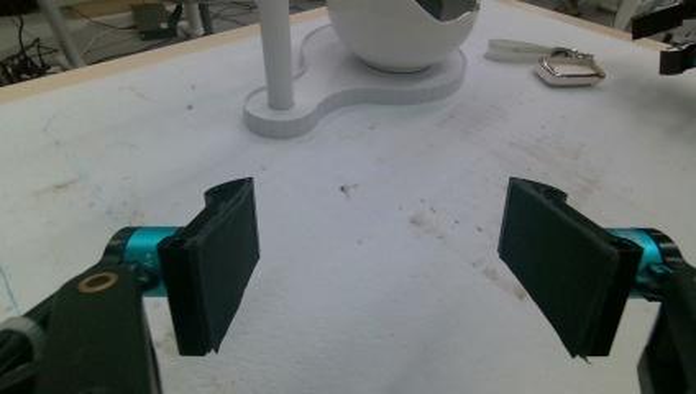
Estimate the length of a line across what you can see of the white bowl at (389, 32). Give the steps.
Real size ≈ 10.8 cm
Edge pixels: (338, 36), (465, 36)
Size in the image = 465 - 338 = 127 px
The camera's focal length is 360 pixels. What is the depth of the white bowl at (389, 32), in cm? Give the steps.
Distance from the camera = focal length × real size / size in the image = 360 × 10.8 / 127 = 30.6 cm
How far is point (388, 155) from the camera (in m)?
0.265
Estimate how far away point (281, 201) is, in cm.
22.5
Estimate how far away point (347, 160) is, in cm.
25.8
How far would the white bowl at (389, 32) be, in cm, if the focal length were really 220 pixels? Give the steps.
Distance from the camera = focal length × real size / size in the image = 220 × 10.8 / 127 = 18.7 cm
